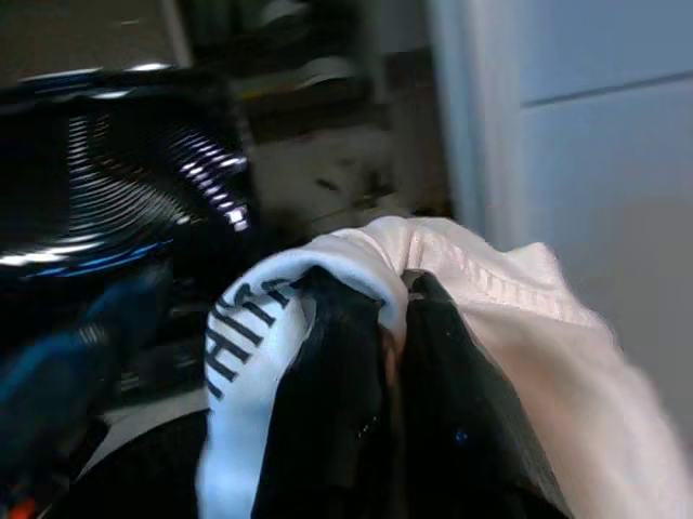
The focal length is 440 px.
<question>Check which of the white shirt @ (349, 262) and the surface at (461, 237) is farther from the camera. Reply in plain English.</question>
<answer>The farther one is the surface at (461, 237).</answer>
<question>Is the surface at (504, 338) or is the surface at (462, 334) the farther one from the camera? Reply in plain English.</question>
<answer>Probably the surface at (504, 338).</answer>
<question>How far away from the viewer does the surface at (600, 370) sit? Reply in plain English.</question>
<answer>0.098 m, roughly.</answer>
<question>Assess if the surface at (255, 167) is at a larger distance from the camera than the surface at (626, 402). (yes/no)</question>
<answer>yes</answer>
